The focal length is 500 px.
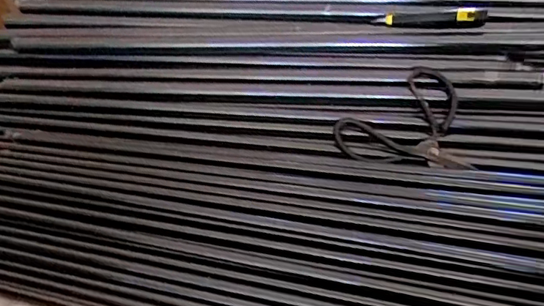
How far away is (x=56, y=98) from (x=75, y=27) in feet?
0.441

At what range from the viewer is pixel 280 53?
70.5 centimetres

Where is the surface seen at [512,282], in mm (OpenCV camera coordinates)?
(219, 117, 447)

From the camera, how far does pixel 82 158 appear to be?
0.598m

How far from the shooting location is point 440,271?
0.463 metres

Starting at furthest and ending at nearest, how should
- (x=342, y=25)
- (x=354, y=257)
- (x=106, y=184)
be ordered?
(x=342, y=25) > (x=106, y=184) > (x=354, y=257)

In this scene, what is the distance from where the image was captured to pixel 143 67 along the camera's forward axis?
728 millimetres

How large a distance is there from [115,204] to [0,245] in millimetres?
127

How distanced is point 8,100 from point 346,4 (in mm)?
503

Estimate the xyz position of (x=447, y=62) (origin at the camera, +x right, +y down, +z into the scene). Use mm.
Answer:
(241, -124, 672)

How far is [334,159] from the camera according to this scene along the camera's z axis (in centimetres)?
58.4

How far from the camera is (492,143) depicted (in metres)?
0.608

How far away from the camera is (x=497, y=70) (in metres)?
0.653

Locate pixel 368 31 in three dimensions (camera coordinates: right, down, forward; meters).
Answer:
(0.138, -0.174, 0.701)

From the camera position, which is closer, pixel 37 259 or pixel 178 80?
pixel 37 259

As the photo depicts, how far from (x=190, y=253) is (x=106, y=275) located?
0.284ft

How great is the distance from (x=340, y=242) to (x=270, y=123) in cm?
21.0

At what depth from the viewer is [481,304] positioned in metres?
0.439

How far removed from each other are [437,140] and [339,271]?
23.3 cm

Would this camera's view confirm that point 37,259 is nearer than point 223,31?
Yes

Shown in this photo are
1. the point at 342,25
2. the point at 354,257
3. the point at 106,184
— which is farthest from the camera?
the point at 342,25

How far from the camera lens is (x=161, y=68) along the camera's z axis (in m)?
0.721

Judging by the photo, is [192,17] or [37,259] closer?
[37,259]
